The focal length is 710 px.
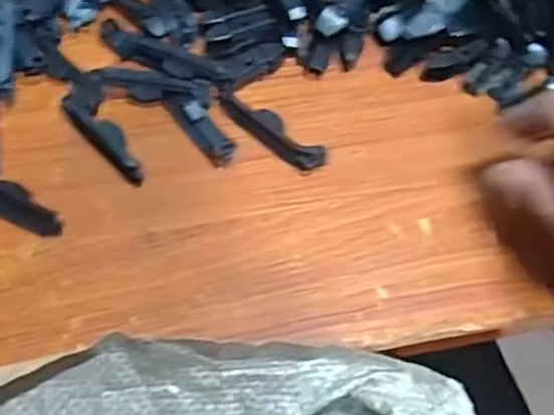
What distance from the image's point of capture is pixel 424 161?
42.5cm

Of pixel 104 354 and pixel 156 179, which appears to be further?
pixel 156 179

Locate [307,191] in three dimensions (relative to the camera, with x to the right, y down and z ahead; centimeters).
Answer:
(1.8, -1.0, 42.1)

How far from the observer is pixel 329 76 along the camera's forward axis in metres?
0.457

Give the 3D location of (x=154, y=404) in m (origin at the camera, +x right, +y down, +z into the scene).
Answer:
(-0.062, 0.098, 0.370)

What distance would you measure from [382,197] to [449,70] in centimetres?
10.5

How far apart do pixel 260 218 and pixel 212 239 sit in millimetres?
30

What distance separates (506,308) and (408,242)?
0.204 ft

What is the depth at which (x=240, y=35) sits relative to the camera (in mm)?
456

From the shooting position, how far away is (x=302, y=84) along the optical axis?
1.477 feet

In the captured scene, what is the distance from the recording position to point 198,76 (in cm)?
43.5

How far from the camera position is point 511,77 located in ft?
1.486

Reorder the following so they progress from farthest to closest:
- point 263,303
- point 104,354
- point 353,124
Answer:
point 353,124, point 263,303, point 104,354

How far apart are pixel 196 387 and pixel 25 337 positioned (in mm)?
92

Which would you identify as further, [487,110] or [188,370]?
[487,110]

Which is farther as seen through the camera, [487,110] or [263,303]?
[487,110]

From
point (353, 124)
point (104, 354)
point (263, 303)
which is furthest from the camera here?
point (353, 124)

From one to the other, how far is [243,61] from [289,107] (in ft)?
0.138

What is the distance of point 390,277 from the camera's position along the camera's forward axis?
40.2 centimetres

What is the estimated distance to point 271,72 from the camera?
453 mm

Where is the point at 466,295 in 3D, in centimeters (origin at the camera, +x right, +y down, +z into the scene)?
(10.3, 4.8, 39.9)

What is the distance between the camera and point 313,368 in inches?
14.54

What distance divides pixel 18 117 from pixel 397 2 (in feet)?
0.859
